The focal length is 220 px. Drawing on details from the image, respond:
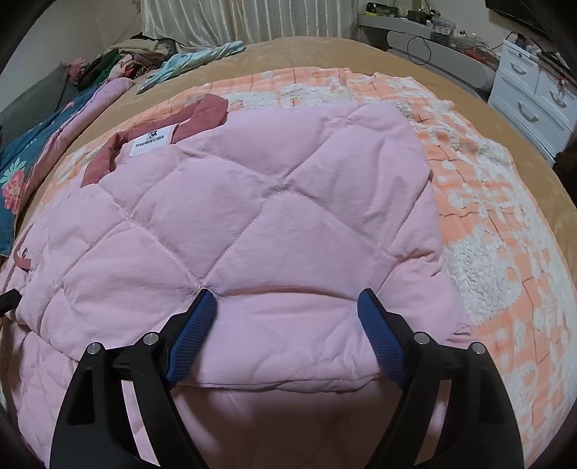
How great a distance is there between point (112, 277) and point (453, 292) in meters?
0.203

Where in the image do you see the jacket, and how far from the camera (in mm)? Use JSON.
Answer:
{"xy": [253, 217], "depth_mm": 116}

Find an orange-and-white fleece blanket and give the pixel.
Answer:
[504,217]

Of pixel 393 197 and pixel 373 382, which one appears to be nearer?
pixel 373 382

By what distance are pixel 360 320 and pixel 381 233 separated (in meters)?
0.048

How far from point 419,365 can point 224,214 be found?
11.3cm

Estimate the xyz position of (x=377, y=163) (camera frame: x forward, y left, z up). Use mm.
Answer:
(122, -55, 45)

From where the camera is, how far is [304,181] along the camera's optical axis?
0.119 m

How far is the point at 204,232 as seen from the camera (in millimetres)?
113

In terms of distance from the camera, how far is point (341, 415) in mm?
82

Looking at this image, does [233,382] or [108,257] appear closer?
[233,382]

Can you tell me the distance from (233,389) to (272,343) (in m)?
0.032

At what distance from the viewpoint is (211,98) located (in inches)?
9.55

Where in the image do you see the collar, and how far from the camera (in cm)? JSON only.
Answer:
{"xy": [201, 118], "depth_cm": 21.5}

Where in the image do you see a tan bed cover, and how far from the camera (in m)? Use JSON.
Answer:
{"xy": [325, 50], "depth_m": 0.601}

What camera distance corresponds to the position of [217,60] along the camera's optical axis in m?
0.698

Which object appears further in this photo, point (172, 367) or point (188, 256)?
point (188, 256)

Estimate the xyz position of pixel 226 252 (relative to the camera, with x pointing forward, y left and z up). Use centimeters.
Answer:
(11.1, 3.1, -0.8)

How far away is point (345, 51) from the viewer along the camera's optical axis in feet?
1.920

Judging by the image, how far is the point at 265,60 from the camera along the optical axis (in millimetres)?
537

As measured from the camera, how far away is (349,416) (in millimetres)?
81
